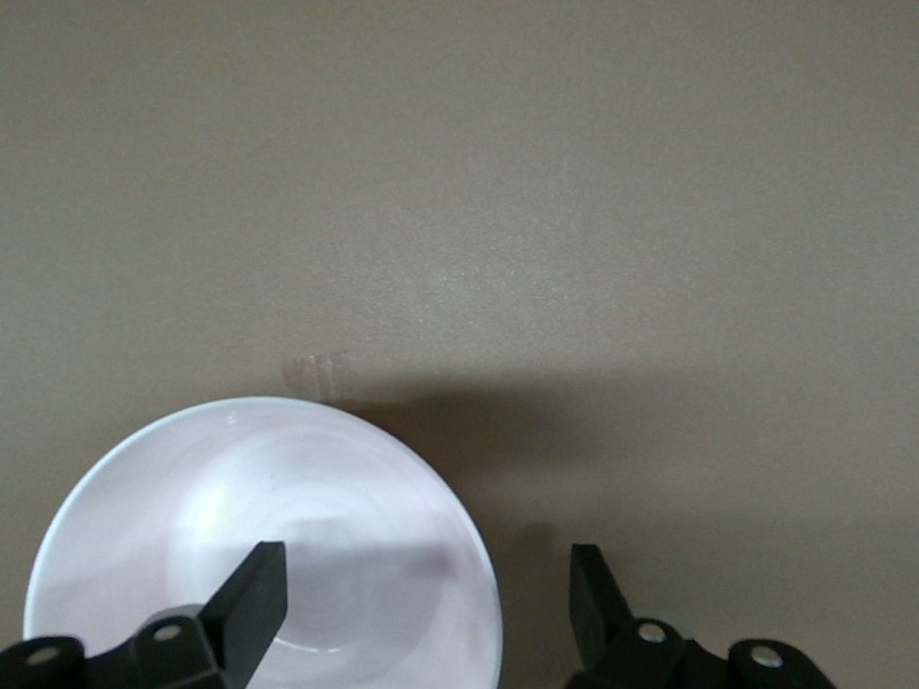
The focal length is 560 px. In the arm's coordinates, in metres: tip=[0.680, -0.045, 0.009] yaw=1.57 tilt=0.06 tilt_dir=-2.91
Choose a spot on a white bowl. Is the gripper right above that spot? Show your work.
White bowl: pixel (394, 609)
Spot straight below the gripper: (432, 544)
Error right in the image ≈ -0.012 m
Error up in the image ≈ -0.021 m
Image right, in the arm's axes = (cos(yaw), sin(yaw)) = (cos(1.57), sin(1.57)) = (0.001, 1.000)
Image up, in the arm's axes = (-sin(yaw), cos(yaw)) = (-1.000, 0.001)
Move = error right × image right + error up × image up = -0.012 × (0.001, 1.000) + (-0.021) × (-1.000, 0.001) = (0.021, -0.012) m
Target = tip + move = (0.680, -0.045) + (0.021, -0.012) = (0.701, -0.057) m
Length of the move = √(0.021² + (-0.012)²) = 0.024 m
Lined up (within 0.02 m)? 0.024 ≥ 0.02, so no
